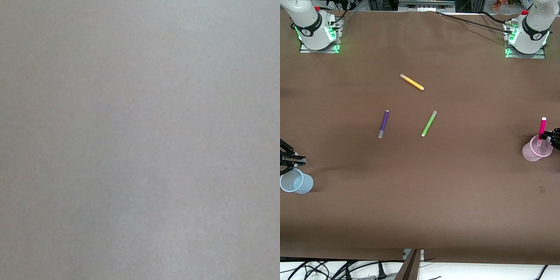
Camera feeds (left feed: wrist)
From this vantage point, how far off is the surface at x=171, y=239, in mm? The camera is 368 mm from the surface at x=171, y=239.
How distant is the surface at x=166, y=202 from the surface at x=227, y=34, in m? Close to 0.205 m.
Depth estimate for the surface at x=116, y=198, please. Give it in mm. Maybe 385 mm.
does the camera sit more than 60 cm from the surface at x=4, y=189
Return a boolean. False
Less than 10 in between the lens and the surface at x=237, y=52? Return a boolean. False
